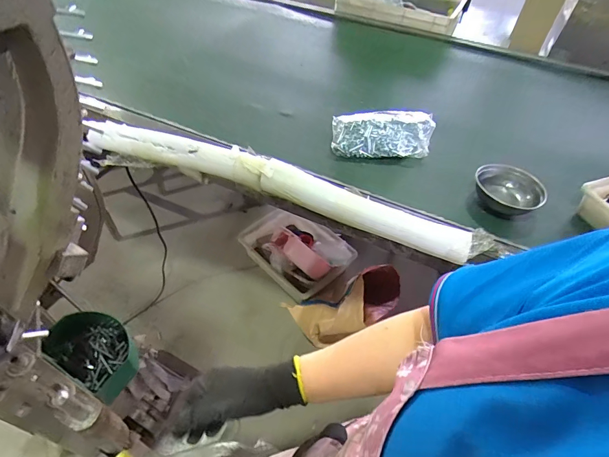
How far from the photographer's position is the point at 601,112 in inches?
50.07

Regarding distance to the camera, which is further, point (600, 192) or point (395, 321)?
point (600, 192)

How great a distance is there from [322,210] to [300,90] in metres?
0.55

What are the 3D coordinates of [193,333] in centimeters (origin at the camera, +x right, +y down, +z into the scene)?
(-47.4, 45.1, 155.8)

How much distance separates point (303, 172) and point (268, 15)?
0.98m

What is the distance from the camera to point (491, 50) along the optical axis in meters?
1.42

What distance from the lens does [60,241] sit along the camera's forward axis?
0.849 ft

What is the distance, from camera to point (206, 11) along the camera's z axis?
143.1 cm

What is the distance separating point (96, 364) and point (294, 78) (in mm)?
1003

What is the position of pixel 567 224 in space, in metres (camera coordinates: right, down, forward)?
(0.629, -0.008, 0.867)

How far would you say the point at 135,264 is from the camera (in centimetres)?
180.7

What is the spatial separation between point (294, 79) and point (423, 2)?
3.491 ft

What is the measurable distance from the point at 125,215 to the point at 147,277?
0.37 meters

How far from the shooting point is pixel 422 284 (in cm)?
151.6

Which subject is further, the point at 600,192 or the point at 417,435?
the point at 600,192

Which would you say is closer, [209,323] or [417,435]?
[417,435]

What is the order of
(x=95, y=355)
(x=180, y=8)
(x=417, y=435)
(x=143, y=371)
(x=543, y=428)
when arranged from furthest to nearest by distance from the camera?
1. (x=180, y=8)
2. (x=143, y=371)
3. (x=95, y=355)
4. (x=417, y=435)
5. (x=543, y=428)

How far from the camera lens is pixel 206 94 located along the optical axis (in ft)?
3.51

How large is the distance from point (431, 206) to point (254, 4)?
3.594 ft

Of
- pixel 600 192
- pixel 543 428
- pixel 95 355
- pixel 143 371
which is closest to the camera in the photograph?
pixel 543 428

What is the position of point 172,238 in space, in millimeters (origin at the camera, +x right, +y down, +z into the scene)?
(-632, 48, 1740)

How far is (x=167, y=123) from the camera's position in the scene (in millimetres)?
988

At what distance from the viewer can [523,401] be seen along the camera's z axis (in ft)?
0.60
